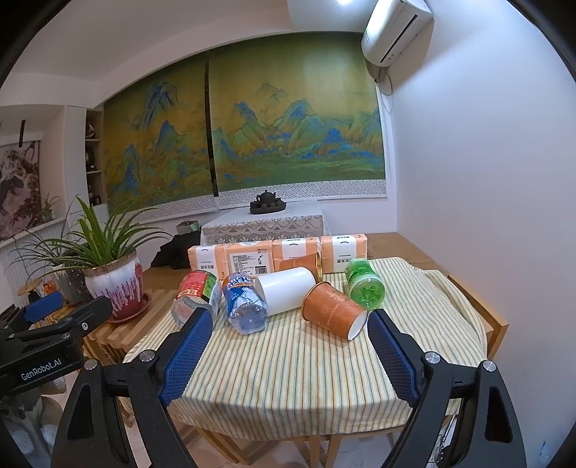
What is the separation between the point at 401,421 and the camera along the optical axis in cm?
19.9

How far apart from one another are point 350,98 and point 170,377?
2.03m

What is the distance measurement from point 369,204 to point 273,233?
1012 millimetres

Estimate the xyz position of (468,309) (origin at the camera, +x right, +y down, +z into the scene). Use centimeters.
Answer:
(34.9, 11.7, 31.5)

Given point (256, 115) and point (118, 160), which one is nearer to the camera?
point (256, 115)

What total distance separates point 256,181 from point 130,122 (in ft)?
5.35

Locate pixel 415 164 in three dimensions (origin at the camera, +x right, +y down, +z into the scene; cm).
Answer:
(88.8, -59.7, 129.4)

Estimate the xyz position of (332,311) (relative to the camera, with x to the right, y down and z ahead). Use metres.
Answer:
(0.062, 0.088, 0.304)

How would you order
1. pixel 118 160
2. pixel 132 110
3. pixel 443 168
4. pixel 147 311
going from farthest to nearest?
pixel 118 160 > pixel 132 110 > pixel 443 168 > pixel 147 311

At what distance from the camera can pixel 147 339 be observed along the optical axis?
32.0cm

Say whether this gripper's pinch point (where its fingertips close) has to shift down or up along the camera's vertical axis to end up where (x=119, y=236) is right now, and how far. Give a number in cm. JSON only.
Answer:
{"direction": "up", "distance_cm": 6.6}

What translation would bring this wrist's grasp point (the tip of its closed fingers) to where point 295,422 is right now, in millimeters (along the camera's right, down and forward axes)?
(6, 175, 82)

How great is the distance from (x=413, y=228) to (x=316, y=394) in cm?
159.0

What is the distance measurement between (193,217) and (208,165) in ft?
1.67

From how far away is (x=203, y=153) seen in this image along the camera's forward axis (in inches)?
68.15

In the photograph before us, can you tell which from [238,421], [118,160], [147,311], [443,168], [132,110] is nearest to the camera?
[238,421]

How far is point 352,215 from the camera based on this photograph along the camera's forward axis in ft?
6.03

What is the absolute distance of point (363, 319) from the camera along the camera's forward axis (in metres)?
0.32

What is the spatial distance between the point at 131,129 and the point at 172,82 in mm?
662

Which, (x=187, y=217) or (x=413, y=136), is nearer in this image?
(x=413, y=136)

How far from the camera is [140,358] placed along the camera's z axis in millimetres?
68

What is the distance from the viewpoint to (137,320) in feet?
1.36

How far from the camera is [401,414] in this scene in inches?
7.81

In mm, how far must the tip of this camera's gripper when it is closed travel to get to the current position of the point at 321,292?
207

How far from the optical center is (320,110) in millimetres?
1570

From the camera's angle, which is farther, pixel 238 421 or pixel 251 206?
pixel 251 206

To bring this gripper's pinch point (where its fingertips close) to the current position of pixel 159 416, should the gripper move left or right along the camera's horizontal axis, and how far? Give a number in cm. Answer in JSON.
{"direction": "left", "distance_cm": 4.1}
